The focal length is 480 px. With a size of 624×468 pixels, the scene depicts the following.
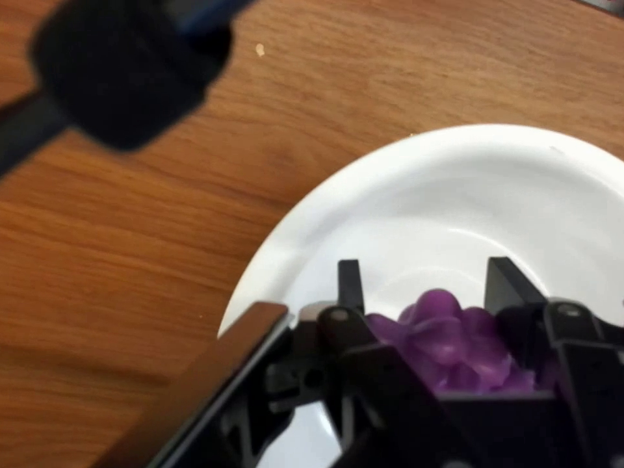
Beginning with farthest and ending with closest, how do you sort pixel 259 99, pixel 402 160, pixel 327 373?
pixel 259 99
pixel 402 160
pixel 327 373

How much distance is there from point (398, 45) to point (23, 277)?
0.21 m

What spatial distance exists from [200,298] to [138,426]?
0.503 feet

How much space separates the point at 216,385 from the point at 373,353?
32 mm

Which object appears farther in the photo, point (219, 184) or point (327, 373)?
point (219, 184)

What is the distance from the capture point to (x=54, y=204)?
0.23m

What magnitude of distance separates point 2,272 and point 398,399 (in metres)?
0.22

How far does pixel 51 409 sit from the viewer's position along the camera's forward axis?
242 millimetres

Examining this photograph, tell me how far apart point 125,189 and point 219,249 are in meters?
0.05

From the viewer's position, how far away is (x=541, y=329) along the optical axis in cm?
12.4

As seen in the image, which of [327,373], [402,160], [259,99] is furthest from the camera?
[259,99]

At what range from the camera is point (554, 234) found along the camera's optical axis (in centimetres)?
20.3

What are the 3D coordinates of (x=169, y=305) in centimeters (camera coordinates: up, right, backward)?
(-3.5, -6.9, -23.9)

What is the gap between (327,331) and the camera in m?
0.12

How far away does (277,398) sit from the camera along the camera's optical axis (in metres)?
0.12

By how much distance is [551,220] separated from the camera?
0.643ft

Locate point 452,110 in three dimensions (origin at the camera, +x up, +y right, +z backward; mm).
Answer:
(63, 71, -236)

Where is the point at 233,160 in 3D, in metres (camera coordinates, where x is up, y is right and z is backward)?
(0.035, -0.037, -0.234)

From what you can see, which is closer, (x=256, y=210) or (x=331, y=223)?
(x=331, y=223)

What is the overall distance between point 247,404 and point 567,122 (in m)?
0.22

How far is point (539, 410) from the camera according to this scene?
8.8 centimetres

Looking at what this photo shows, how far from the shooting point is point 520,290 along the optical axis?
13.8 cm

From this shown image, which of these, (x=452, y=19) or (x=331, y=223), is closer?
(x=331, y=223)
